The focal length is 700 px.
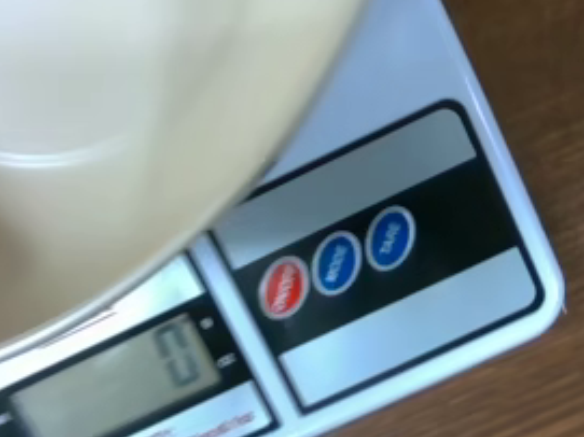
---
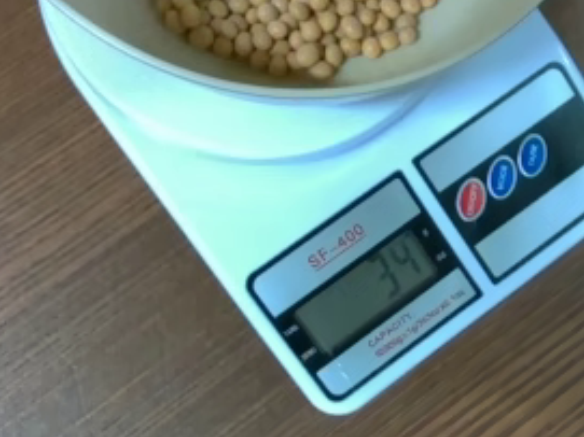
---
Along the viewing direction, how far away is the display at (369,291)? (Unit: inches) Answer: The estimated depth of the display at (369,291) from the camera is 9.7 inches.
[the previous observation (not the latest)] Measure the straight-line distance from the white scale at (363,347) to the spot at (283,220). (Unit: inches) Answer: The direct distance between the white scale at (363,347) and the spot at (283,220) works out to 1.4 inches.
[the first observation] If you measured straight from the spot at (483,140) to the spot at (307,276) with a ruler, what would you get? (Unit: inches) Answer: In the real scene, the spot at (483,140) and the spot at (307,276) are separated by 2.1 inches, point to point.
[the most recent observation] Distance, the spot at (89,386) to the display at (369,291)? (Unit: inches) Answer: The distance from the spot at (89,386) to the display at (369,291) is 4.2 inches.
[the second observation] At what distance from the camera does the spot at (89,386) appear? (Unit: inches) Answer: Relative to the camera, the spot at (89,386) sits at a depth of 10.4 inches.
